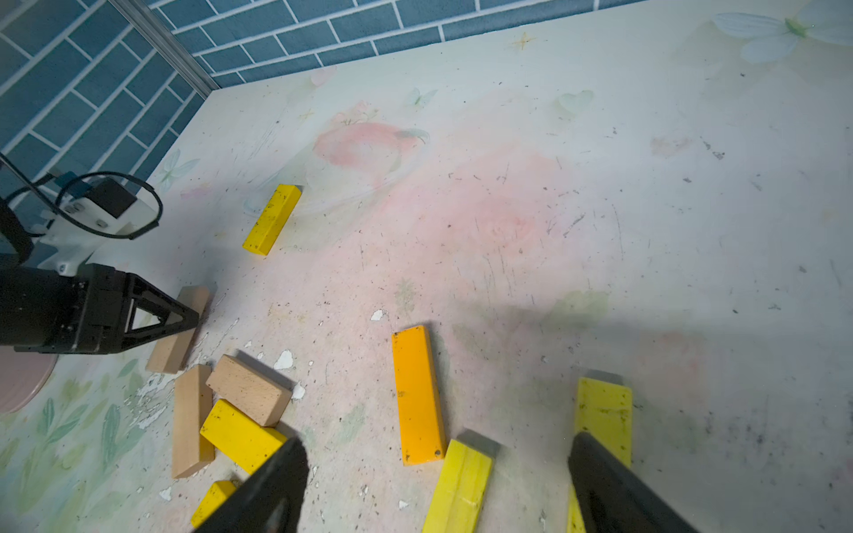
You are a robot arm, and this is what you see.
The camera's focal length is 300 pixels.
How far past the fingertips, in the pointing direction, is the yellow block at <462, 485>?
5 centimeters
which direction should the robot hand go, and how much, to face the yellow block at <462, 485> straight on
right 2 centimeters, down 11 centimeters
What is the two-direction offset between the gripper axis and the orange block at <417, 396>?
left 1 centimeter, down 9 centimeters
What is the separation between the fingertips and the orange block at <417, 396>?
13 centimeters
